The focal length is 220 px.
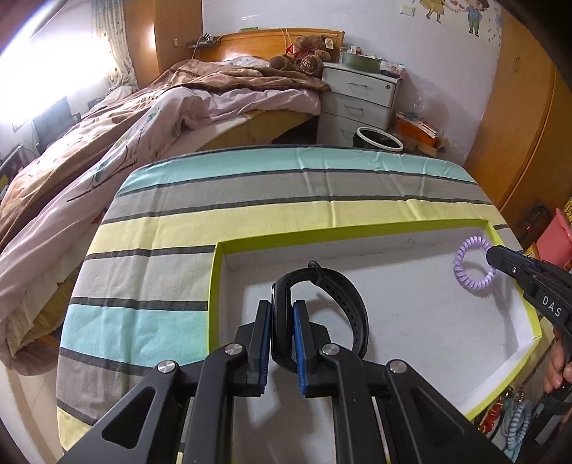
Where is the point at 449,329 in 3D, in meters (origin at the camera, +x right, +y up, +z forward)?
(0.132, -0.063, 0.129)

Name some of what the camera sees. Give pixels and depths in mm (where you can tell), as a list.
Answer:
- wooden headboard [264, 41]
- brown teddy bear [304, 53]
- white drawer nightstand [357, 100]: 891 mm
- unmade bed [200, 104]: 547 mm

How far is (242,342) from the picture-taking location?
8.3cm

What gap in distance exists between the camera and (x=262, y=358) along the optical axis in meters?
0.07

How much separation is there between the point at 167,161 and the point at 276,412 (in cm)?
31.2

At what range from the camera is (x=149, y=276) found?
15.6cm

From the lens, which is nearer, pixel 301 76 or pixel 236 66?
pixel 301 76

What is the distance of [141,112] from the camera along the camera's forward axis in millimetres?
585

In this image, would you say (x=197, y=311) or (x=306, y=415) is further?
(x=197, y=311)

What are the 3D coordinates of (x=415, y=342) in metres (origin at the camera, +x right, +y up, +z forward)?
(0.094, -0.066, 0.126)

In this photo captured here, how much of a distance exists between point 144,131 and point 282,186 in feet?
1.44

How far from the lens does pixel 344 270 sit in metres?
0.16

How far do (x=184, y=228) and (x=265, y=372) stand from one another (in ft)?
0.53

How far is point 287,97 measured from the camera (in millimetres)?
777

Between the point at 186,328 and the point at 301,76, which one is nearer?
the point at 186,328

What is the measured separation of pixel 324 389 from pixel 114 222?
257 millimetres

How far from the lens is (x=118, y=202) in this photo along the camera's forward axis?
21.4cm

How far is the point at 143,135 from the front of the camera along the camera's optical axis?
0.40 m
